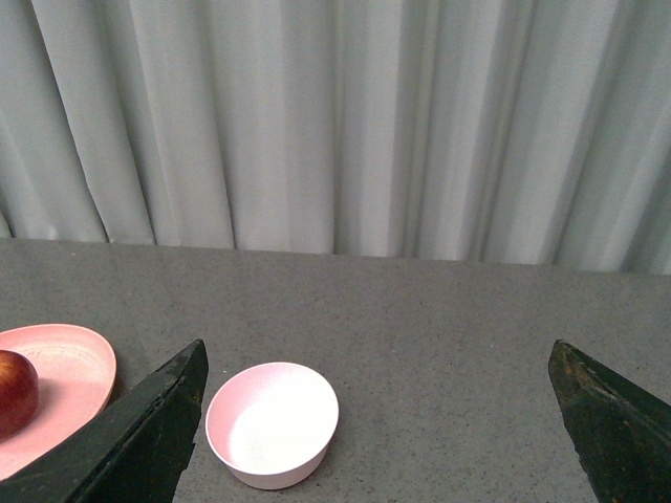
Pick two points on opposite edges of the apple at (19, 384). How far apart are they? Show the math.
True size: about 7.4 cm
Endpoints: (19, 354), (19, 430)
Size in pixels = 430 - 354 = 76 px
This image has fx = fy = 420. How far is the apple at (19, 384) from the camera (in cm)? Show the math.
Depth = focal length * true size / size in pixels = 420 * 7.4 / 76 = 40.9 cm
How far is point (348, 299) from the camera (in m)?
0.614
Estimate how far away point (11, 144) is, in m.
0.657
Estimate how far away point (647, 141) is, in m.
0.595
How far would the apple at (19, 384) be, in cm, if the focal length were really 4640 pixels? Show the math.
Depth = focal length * true size / size in pixels = 4640 * 7.4 / 76 = 451.8 cm
